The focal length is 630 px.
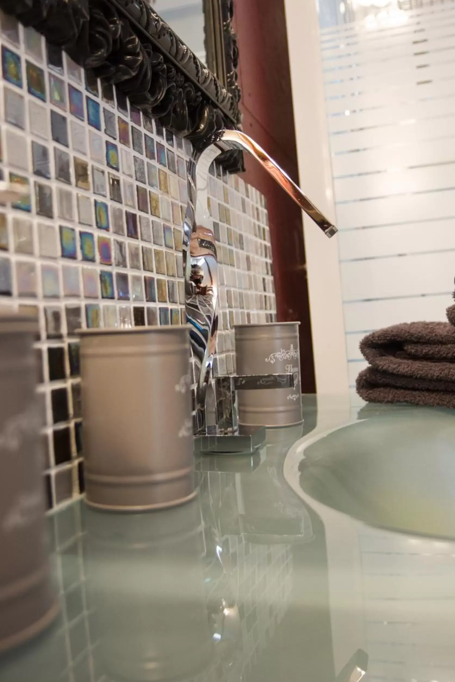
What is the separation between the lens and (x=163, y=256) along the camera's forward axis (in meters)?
0.71

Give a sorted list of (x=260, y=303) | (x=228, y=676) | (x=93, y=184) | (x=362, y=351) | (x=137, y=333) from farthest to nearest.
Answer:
(x=260, y=303), (x=362, y=351), (x=93, y=184), (x=137, y=333), (x=228, y=676)

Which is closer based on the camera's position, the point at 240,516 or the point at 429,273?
the point at 240,516

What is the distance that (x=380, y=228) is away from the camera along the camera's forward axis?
1.40 metres

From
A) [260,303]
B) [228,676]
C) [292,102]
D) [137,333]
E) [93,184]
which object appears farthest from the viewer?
[292,102]

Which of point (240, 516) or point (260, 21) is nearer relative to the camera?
point (240, 516)

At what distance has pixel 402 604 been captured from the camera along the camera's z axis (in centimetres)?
29

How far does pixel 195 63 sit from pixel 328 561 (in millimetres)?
627

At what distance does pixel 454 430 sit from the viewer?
2.41 ft

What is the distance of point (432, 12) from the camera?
55.2 inches

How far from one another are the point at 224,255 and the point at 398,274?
593 millimetres

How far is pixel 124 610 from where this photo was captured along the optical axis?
294 mm

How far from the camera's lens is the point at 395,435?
742mm

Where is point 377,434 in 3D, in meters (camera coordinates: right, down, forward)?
(0.17, 0.11, 0.74)

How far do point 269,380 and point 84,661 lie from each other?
412mm

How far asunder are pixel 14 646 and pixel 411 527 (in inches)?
16.7

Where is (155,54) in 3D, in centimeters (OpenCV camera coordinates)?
(-8, -30, 65)

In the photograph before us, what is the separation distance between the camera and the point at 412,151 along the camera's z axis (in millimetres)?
1391

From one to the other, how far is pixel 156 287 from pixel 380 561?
0.42m

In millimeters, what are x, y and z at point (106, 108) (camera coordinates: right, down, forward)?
(-116, -223, 596)

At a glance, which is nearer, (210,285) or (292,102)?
(210,285)

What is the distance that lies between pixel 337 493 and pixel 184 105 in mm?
477

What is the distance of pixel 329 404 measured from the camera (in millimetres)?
1008
